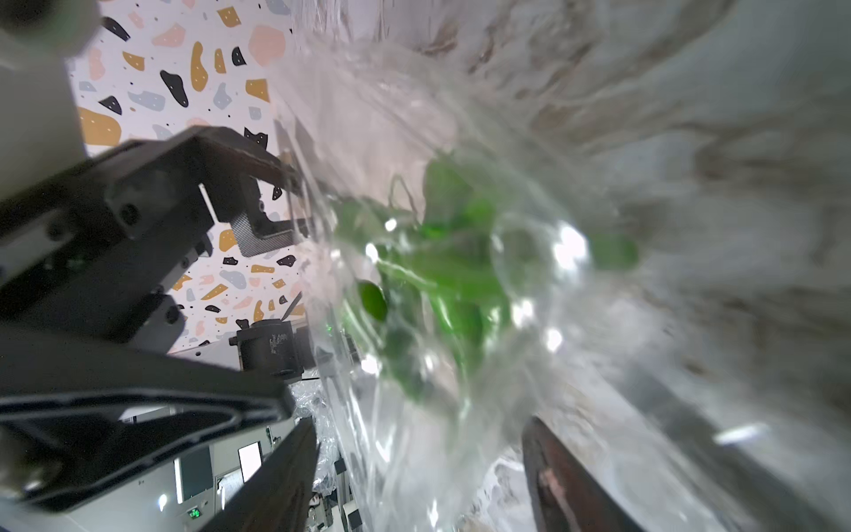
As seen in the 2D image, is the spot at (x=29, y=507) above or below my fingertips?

The spot at (x=29, y=507) appears below the fingertips in the 2D image.

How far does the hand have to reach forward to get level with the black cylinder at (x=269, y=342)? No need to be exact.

Roughly 28 cm ahead of the tips.

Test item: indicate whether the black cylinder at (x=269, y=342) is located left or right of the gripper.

That's left.

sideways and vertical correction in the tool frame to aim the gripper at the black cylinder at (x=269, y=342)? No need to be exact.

It's 22 cm left and 20 cm down.

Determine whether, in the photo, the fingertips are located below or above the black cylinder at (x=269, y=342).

In the photo, the fingertips are below the black cylinder at (x=269, y=342).

